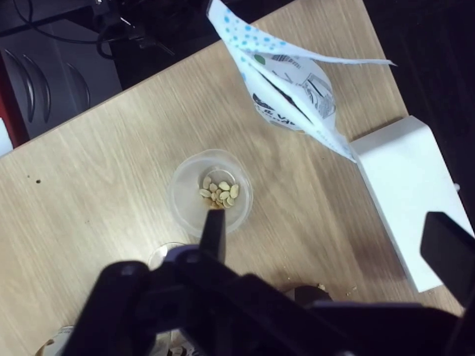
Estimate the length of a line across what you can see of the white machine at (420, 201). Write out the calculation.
Actual size ≈ 8.4 cm
Edges: (381, 220), (457, 185)
Size in pixels = sqrt((457 - 381)^2 + (220 - 185)^2) = 84 px
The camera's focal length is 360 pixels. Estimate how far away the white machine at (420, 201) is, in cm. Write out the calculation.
Distance = focal length * actual size / size in pixels = 360 * 8.4 / 84 = 36.0 cm
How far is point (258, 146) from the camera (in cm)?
44.2
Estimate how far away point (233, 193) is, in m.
0.453
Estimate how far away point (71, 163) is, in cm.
46.6
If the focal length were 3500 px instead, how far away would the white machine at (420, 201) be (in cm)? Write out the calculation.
Distance = focal length * actual size / size in pixels = 3500 * 8.4 / 84 = 350.0 cm
